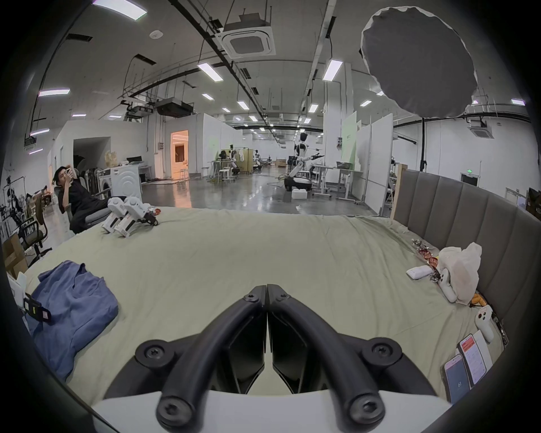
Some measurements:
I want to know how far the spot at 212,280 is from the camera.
The spot at 212,280 sits about 15.8 inches away.

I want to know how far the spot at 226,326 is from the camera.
The spot at 226,326 sits about 2.4 inches away.

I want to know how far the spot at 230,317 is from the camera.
The spot at 230,317 sits about 2.6 inches away.

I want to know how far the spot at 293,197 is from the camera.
The spot at 293,197 sits about 133.7 inches away.

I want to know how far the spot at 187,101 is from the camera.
The spot at 187,101 sits about 209.8 inches away.

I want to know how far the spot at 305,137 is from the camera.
The spot at 305,137 sits about 145.9 inches away.

